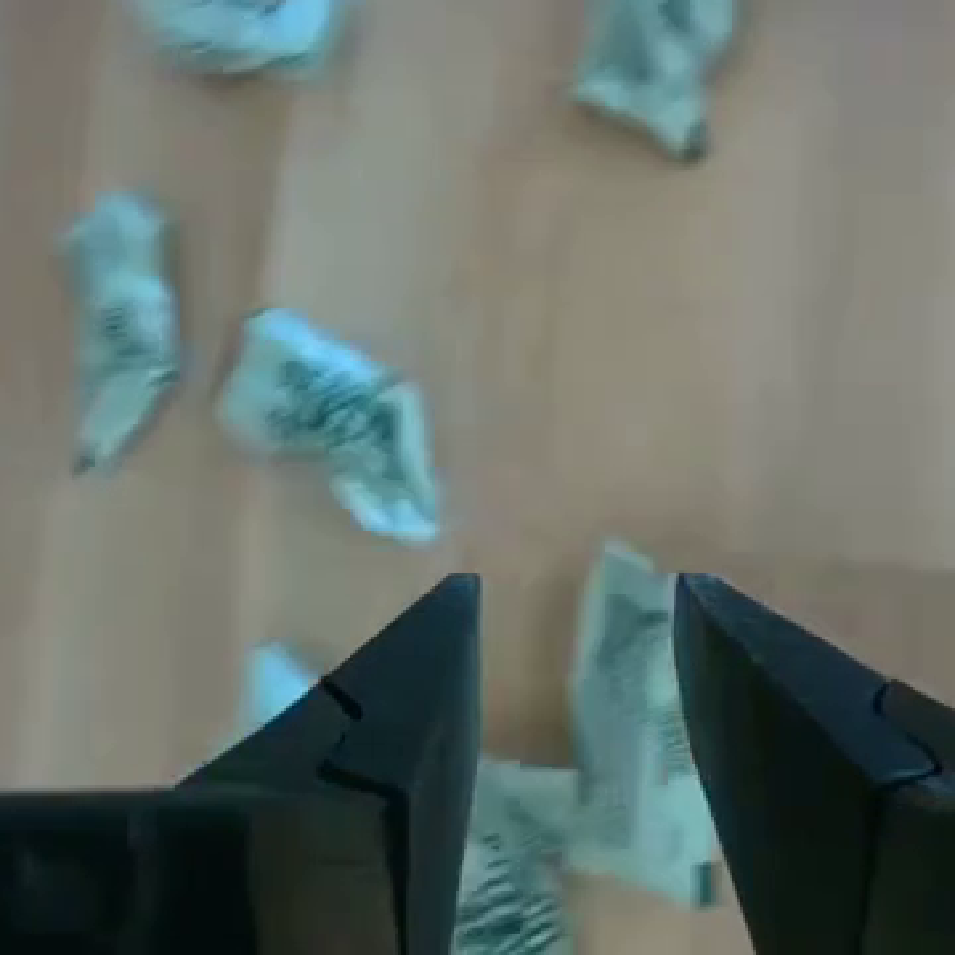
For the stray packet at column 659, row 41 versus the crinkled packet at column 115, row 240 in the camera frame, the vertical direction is up.
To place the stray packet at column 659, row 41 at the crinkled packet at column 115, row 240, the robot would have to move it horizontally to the left in the image.
